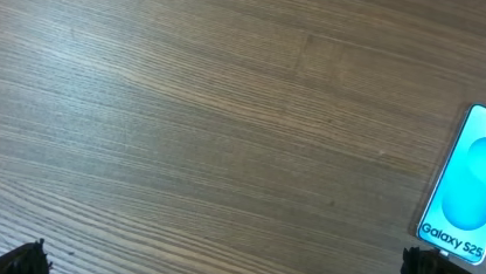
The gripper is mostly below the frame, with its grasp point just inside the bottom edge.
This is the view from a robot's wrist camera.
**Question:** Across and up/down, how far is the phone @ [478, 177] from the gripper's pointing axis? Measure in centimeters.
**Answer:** 24.3 cm right / 13.1 cm down.

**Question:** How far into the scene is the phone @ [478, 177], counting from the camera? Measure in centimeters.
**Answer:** 37.2 cm.

